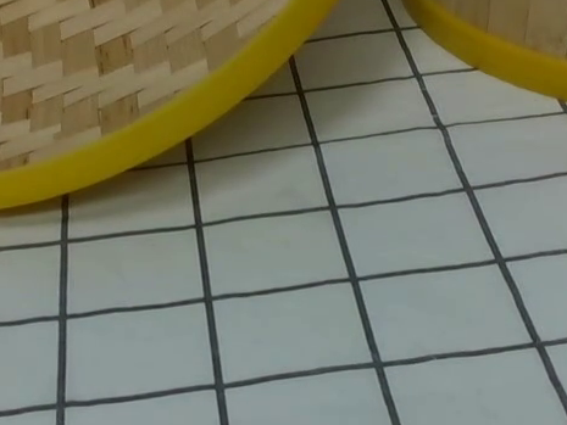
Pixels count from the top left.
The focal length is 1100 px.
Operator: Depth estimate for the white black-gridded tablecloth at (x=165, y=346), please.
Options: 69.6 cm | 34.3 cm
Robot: 34.3 cm
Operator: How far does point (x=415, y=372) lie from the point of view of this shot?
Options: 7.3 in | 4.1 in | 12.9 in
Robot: 12.9 in
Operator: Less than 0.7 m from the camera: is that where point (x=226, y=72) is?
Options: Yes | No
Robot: Yes
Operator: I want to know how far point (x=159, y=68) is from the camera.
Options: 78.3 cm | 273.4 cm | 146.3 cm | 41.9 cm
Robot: 41.9 cm
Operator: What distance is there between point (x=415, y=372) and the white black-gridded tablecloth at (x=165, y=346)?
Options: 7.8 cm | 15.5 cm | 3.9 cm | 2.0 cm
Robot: 7.8 cm
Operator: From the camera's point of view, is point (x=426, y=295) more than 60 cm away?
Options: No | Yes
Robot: No
